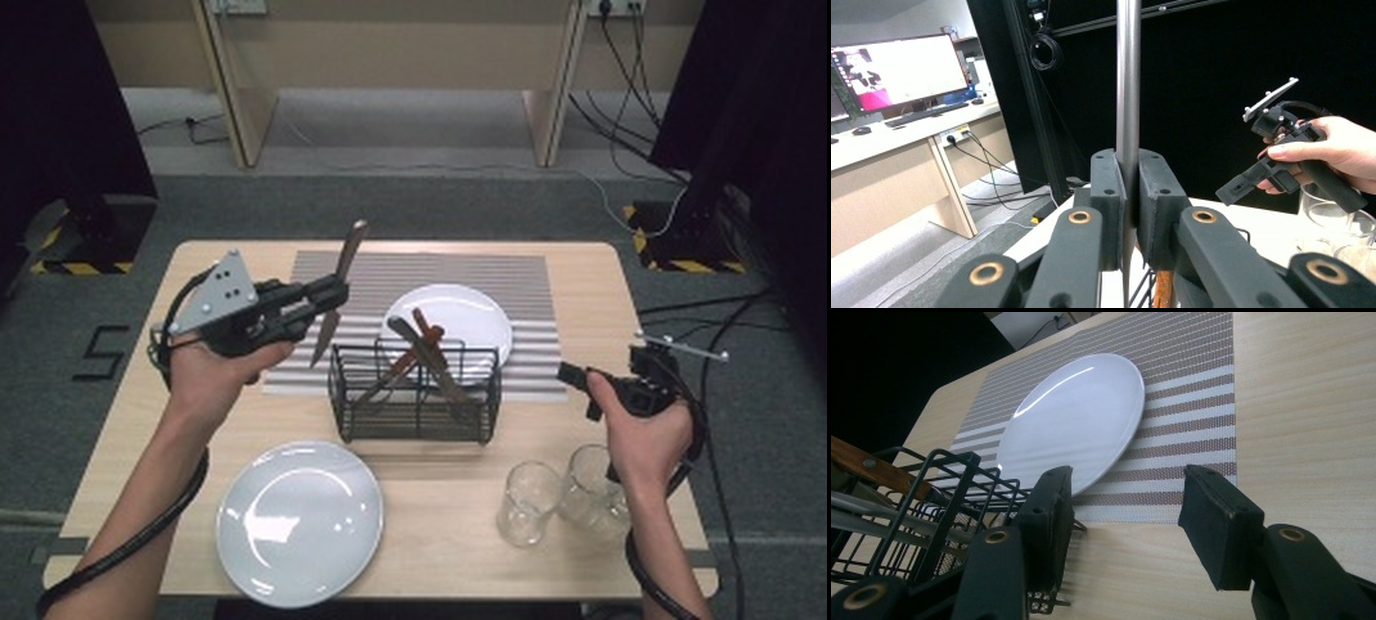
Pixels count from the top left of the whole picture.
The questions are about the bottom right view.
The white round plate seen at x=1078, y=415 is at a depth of 13 inches.
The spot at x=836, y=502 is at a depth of 6 inches.
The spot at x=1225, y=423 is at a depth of 9 inches.
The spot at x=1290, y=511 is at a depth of 7 inches.
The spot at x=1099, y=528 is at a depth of 10 inches.
